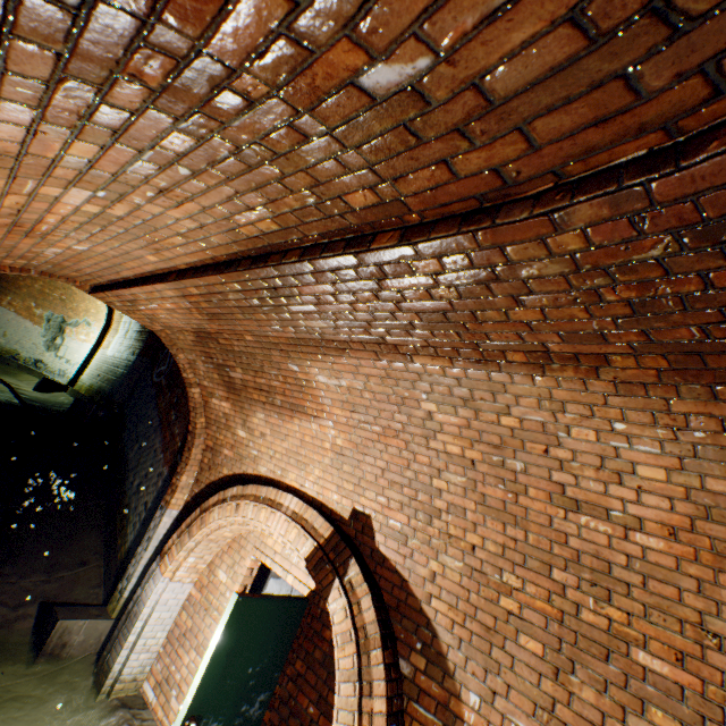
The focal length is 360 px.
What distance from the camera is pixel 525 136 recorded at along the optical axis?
3.13 feet

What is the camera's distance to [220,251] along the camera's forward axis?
2307 mm

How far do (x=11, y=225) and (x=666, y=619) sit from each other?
4.58 m

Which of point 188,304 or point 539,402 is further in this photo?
point 188,304

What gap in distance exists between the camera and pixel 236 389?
5004 millimetres

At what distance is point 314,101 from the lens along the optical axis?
93 cm

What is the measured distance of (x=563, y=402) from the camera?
2059 millimetres

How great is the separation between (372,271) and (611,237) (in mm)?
924

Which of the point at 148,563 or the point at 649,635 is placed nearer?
the point at 649,635

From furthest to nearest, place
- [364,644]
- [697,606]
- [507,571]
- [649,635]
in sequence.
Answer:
[364,644] → [507,571] → [649,635] → [697,606]

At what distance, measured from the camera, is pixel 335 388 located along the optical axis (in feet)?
11.5

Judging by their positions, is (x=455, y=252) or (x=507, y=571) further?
(x=507, y=571)

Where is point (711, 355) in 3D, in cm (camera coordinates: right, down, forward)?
(138, -3, 143)

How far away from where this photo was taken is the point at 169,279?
2973mm

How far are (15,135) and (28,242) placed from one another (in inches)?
88.1

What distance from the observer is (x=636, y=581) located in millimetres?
2176

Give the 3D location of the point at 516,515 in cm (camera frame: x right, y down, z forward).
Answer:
(112, 111, 265)

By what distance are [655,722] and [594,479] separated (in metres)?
1.40

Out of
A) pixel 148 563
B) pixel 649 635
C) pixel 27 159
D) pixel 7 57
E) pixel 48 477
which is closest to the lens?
pixel 7 57

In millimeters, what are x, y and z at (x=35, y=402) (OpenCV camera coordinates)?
(-8811, 1054, 9773)

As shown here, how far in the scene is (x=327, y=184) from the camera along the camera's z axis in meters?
1.34

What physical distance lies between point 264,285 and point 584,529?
2.57 metres

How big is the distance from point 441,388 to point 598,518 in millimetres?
1244
